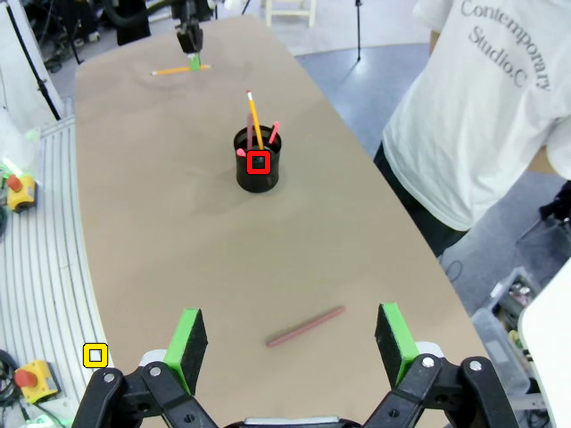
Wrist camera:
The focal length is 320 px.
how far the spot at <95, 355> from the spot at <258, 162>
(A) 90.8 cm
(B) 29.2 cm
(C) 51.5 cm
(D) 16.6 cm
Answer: (C)
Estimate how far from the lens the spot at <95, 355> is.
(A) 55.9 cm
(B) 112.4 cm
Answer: (A)
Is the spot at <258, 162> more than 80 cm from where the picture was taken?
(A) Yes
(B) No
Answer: (B)
